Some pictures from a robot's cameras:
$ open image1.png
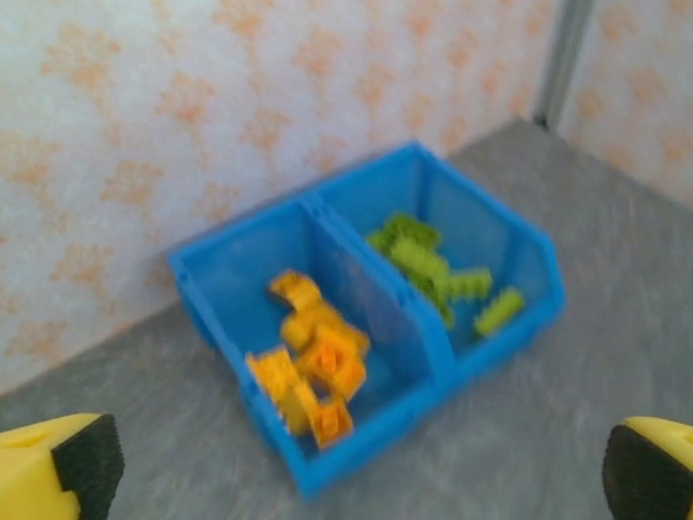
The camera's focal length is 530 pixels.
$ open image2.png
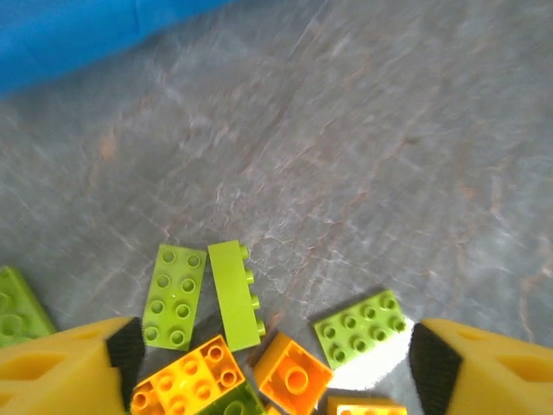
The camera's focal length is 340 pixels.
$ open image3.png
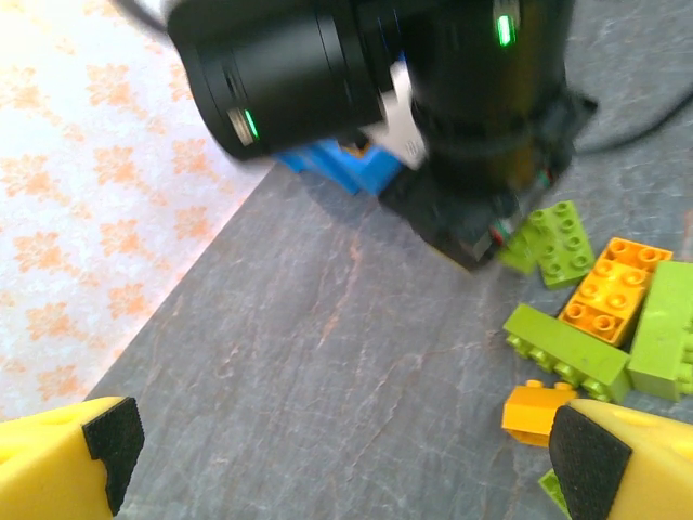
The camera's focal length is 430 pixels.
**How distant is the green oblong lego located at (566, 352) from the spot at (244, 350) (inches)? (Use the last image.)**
12.2in.

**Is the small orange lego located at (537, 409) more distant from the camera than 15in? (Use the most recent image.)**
No.

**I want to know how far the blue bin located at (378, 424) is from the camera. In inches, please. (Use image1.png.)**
17.2in.

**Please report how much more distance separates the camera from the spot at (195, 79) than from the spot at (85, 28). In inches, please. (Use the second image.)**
1.8in.

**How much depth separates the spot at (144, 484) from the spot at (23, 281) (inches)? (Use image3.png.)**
4.3in.

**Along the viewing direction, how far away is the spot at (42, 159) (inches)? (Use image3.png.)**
19.6in.

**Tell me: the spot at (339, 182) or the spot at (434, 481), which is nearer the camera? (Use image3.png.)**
The spot at (434, 481).

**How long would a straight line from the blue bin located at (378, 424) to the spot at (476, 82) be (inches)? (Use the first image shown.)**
19.5in.

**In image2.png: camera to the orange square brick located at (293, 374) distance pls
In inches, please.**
7.8in.

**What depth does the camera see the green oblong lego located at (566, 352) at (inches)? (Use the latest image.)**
8.9in.

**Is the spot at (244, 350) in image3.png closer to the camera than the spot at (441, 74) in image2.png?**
No.

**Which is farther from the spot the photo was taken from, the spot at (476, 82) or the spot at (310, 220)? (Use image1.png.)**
The spot at (476, 82).

